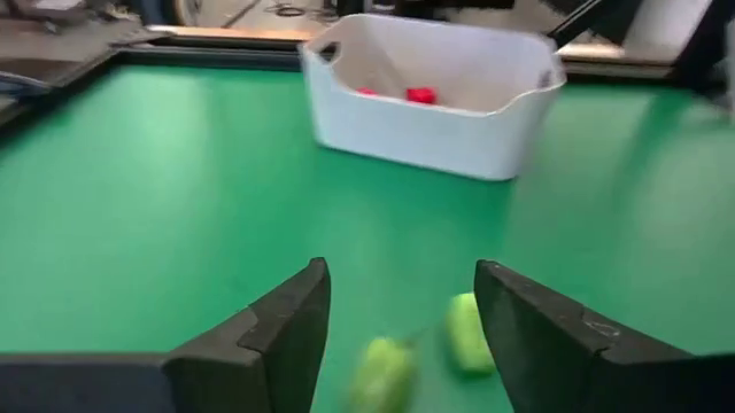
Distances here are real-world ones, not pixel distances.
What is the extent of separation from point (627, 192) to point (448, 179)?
0.481ft

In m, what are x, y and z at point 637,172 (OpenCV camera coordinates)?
(0.234, -0.033, 0.323)

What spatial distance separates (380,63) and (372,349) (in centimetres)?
31.9

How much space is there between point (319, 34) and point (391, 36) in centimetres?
8.3

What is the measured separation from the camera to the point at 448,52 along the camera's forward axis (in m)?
0.371

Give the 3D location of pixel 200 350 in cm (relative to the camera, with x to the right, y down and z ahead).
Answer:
(-2.6, 2.2, 5.7)

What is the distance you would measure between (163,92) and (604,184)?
443 millimetres

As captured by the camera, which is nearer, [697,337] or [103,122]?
[697,337]

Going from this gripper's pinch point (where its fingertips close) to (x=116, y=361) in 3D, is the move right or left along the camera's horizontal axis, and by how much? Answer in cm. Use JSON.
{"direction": "left", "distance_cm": 3.5}

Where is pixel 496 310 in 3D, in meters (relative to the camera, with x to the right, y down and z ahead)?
(0.031, 0.025, 0.092)

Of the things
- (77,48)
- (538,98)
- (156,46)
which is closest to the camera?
(538,98)

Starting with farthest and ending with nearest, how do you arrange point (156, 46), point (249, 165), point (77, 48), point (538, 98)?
1. point (77, 48)
2. point (156, 46)
3. point (249, 165)
4. point (538, 98)

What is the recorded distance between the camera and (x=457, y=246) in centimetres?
24.4

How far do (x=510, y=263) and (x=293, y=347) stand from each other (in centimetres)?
19.1

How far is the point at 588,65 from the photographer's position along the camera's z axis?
0.487 meters

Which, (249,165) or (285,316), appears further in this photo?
(249,165)

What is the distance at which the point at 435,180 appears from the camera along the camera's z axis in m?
0.300

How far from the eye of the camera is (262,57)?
1.509 ft

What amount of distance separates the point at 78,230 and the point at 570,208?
1.131 ft

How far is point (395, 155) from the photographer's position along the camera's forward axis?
0.306 m

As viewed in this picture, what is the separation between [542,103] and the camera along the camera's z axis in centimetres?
26.2

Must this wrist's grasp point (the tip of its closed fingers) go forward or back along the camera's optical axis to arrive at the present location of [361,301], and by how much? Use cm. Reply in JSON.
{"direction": "forward", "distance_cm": 9.5}

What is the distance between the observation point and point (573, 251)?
0.243 meters

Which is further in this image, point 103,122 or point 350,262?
point 103,122

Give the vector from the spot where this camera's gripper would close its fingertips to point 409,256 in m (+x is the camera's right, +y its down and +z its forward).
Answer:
(0.014, 0.010, 0.124)

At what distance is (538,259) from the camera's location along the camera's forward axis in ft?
0.771

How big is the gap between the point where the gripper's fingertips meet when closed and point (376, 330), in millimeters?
91
